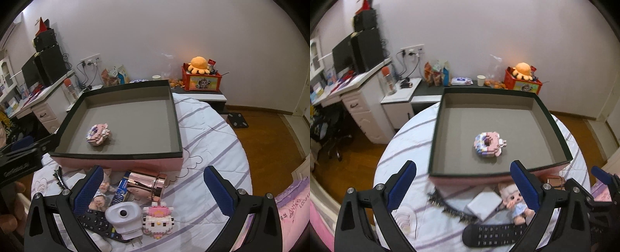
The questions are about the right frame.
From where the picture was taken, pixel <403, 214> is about 151 mm away.
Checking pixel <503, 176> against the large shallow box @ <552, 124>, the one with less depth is pixel <503, 176>.
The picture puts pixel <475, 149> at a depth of 248 mm.
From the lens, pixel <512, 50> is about 857 mm away.
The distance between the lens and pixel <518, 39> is 767 mm.
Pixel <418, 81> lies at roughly 1042 mm from the camera.
